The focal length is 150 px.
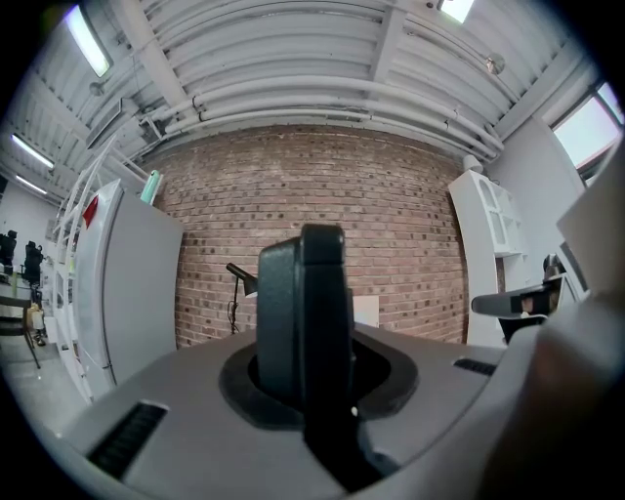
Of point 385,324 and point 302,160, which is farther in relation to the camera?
point 302,160

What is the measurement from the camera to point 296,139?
1058 mm

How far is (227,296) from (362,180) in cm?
120.2

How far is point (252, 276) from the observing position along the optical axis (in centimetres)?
67.4

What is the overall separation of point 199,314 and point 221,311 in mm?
169

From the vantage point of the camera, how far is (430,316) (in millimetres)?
808

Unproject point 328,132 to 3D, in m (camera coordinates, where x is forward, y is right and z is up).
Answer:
(1.092, 0.137, 1.036)

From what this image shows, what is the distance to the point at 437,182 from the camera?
1.041 meters

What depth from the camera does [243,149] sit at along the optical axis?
102.1 cm

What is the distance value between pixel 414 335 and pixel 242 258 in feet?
3.984

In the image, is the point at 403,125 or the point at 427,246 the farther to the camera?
the point at 403,125

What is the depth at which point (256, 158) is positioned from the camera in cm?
100.2

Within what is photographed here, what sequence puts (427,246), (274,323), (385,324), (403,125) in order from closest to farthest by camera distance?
(274,323)
(385,324)
(427,246)
(403,125)

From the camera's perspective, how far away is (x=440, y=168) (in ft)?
3.569

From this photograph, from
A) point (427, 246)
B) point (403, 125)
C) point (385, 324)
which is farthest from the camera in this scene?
point (403, 125)

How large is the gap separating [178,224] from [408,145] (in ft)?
6.691

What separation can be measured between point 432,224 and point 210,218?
1626mm

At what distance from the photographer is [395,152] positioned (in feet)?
3.545

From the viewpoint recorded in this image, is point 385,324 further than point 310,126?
No

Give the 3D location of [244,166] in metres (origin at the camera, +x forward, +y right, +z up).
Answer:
(0.983, -0.522, 0.640)

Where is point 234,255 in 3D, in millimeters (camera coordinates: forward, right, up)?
(849, -481, -33)

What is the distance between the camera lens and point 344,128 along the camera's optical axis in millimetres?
1117

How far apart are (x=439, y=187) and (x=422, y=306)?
1055mm
